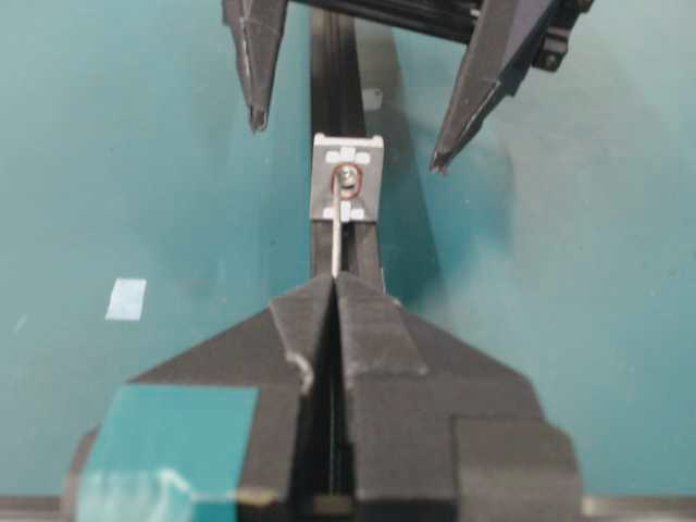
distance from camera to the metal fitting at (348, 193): 18.7 centimetres
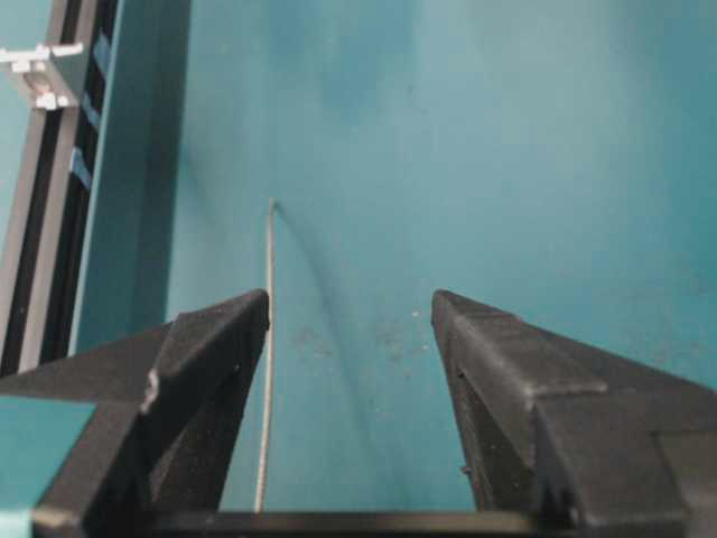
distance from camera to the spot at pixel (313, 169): 29.9 centimetres
